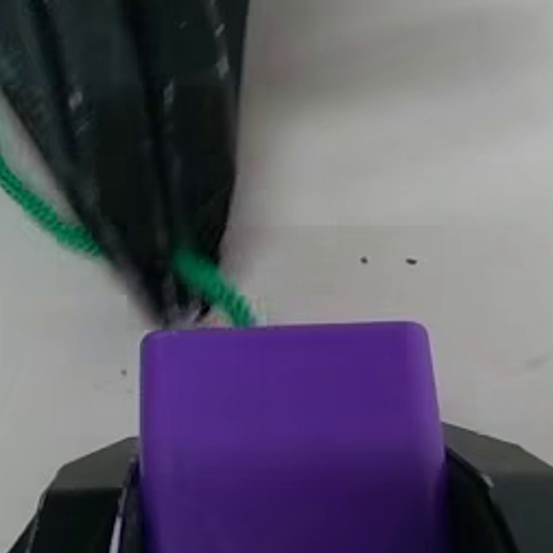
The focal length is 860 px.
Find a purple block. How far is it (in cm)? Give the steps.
Position in the image: (291, 442)
Endpoints: (143, 483), (446, 471)
Size in pixels = √((446 − 143)² + (483 − 471)²) = 303 px
Actual size ≈ 2.8 cm
Distance from the camera = focal length × actual size ÷ size in pixels = 860 × 2.8 ÷ 303 = 7.9 cm
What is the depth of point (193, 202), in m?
0.10
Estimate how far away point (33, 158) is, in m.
0.12
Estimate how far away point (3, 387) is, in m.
0.11
